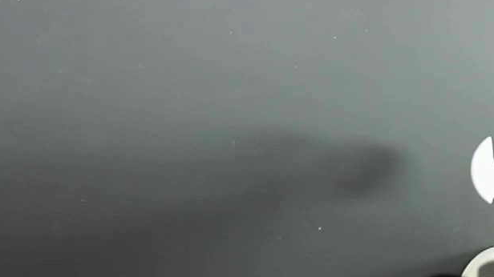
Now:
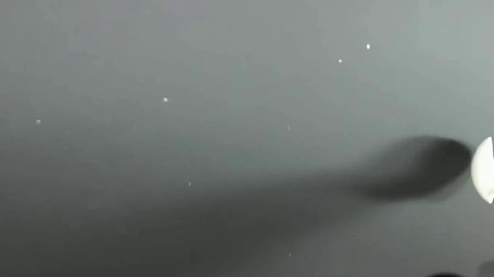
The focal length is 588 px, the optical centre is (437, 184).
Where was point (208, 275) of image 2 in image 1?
[158, 146]
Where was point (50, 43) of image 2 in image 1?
out of view
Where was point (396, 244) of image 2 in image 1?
[339, 152]
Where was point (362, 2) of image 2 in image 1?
out of view
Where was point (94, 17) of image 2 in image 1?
out of view
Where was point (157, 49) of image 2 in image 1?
out of view
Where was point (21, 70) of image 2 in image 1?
out of view
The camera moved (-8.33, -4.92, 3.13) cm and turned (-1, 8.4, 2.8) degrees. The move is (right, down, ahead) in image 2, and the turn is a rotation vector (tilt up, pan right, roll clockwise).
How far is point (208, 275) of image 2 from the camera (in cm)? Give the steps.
In image 1: (158, 146)
Lens distortion: small
With the camera's turn undone = (158, 146) rotated by (1, -8.4, -2.8) degrees = (41, 149)
Shift in x = 41 - 208 = -167 px
Pixels from centre = 41 - 437 = -396 px
Depth = (focal length * move right - pixels from centre * move ahead) / shift = (588 * (-8.33) - (-396) * 3.13) / (-167) = (-4898.04 - (-1239.48)) / (-167) = -3658.56 / (-167) = 21.9 cm
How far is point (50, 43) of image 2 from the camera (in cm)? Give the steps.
In image 1: out of view, so can't triangulate
Depth ~ 17.0 cm
